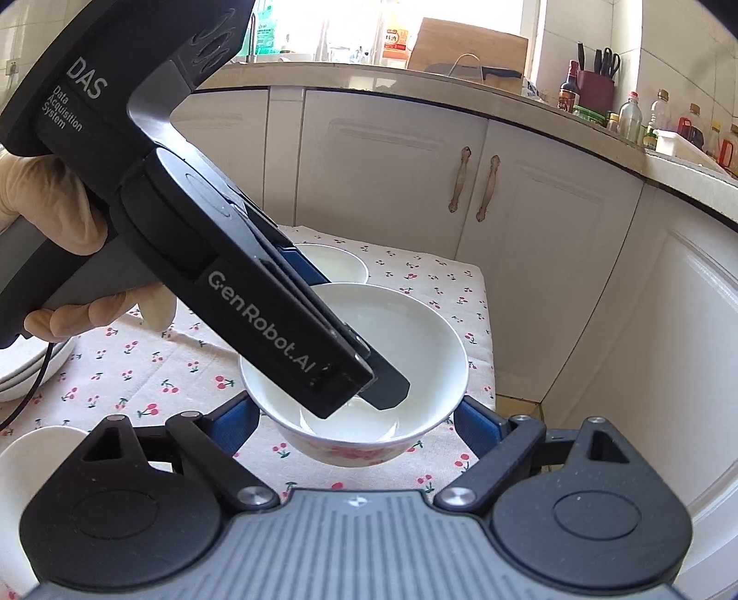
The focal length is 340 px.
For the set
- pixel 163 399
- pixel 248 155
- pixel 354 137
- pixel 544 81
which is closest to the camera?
pixel 163 399

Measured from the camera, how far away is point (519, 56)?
0.749 metres

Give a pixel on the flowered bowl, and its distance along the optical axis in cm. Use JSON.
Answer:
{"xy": [415, 350], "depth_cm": 17.4}

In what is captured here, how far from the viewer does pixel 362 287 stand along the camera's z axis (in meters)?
0.183

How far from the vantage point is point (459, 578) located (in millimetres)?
36

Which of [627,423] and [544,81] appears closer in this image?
[627,423]

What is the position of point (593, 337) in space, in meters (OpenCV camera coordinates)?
(0.562, 0.049, 0.681)

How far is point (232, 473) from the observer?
6.3 centimetres

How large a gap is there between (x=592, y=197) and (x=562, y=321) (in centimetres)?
30.9

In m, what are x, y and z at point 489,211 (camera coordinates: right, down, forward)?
(0.271, -0.218, 0.651)

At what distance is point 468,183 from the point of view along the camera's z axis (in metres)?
0.635

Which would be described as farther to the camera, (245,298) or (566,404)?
(566,404)

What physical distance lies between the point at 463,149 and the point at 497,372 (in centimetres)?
57.7

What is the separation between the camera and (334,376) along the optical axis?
3.21 inches

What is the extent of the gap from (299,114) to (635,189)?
0.746m

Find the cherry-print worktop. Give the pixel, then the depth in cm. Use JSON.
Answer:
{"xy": [138, 369], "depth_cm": 24.9}

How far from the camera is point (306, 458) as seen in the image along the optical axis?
211 millimetres

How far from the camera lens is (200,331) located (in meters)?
0.303

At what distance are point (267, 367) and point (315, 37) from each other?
1.338 metres
